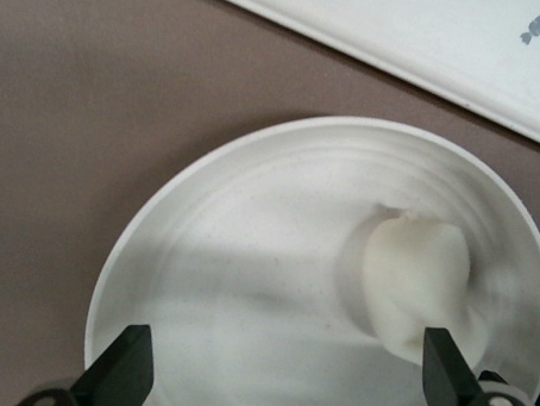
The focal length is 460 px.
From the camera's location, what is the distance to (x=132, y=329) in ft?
0.495

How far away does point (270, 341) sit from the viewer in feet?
0.700

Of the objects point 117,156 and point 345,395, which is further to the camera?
point 345,395

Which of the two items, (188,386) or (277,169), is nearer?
(277,169)

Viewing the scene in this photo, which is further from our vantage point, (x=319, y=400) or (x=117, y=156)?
(x=319, y=400)

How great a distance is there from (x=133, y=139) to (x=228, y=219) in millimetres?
49

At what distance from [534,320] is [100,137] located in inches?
7.75

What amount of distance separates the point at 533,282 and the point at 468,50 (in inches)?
4.03

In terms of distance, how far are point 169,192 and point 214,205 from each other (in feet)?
0.086

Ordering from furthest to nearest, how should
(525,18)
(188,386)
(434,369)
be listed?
1. (188,386)
2. (525,18)
3. (434,369)

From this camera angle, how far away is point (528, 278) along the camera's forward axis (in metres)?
0.188

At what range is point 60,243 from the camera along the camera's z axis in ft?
0.652

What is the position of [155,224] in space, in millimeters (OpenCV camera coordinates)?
(-44, 8, 183)

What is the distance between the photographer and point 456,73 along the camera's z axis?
185mm

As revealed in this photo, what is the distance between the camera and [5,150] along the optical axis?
0.187m

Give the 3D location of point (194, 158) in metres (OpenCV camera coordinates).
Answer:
(-0.030, -0.018, 0.192)

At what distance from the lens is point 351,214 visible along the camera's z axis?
0.198 m

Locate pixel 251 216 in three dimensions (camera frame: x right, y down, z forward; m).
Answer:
(-0.007, 0.005, 0.196)

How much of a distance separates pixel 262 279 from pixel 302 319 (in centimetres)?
2.7

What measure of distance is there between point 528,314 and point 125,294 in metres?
0.170

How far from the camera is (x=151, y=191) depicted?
0.639 feet

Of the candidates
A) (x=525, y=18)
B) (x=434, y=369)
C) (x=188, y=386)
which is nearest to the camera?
(x=434, y=369)

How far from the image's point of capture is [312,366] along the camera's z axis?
21.7 cm
